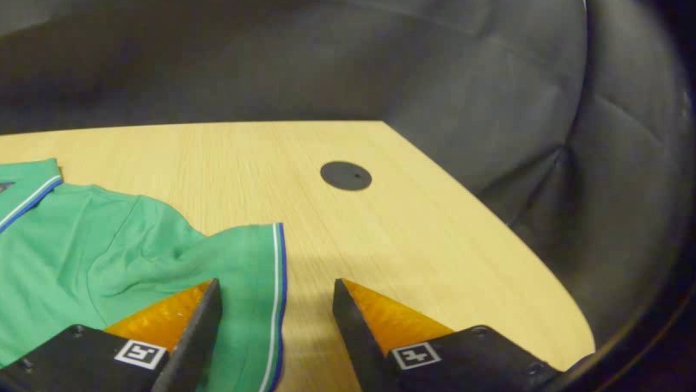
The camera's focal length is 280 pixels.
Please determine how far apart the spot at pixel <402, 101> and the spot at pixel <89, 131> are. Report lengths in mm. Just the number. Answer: 453
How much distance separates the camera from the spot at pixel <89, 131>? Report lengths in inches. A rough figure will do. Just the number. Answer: 9
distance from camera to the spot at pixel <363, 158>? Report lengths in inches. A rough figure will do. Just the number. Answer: 12
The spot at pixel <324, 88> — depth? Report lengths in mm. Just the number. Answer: 344
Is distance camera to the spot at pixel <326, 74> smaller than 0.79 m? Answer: Yes
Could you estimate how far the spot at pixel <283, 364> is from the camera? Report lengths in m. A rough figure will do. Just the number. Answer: 0.12
